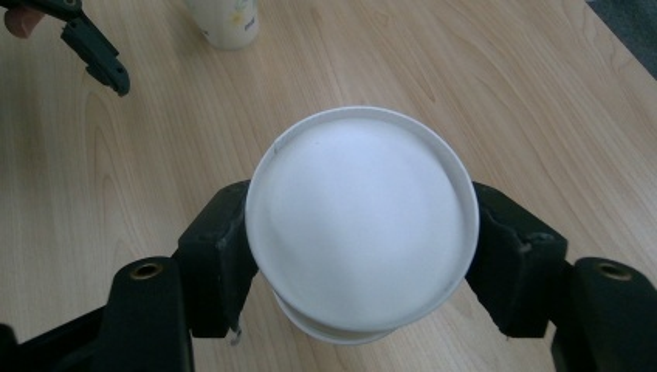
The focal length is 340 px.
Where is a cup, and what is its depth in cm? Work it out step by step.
Location: (363, 213)
Edge pixels: (260, 269), (464, 167)
Apparent span = √((464 − 260)² + (269 − 167)²) = 228 px
Physical span ≈ 5.5 cm
Depth = focal length × physical span ÷ apparent span = 340 × 5.5 ÷ 228 = 8.2 cm
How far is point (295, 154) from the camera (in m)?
0.09
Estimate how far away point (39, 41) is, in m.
0.33
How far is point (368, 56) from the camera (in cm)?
31.1
